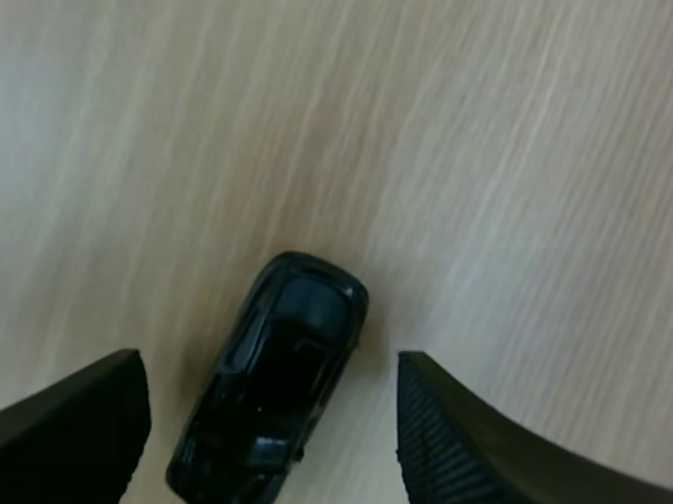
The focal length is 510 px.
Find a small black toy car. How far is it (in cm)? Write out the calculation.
Pixel: (271, 404)
Edges: (217, 363), (321, 413)
Size in the image = sqrt((321 - 217)^2 + (413 - 363)^2) = 115 px
True size: about 2.7 cm
Distance from the camera = focal length * true size / size in the image = 510 * 2.7 / 115 = 12.0 cm
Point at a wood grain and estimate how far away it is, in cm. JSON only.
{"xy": [497, 110], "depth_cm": 13.1}
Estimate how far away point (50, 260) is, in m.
0.126
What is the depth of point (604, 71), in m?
0.133
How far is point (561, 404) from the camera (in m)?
0.143
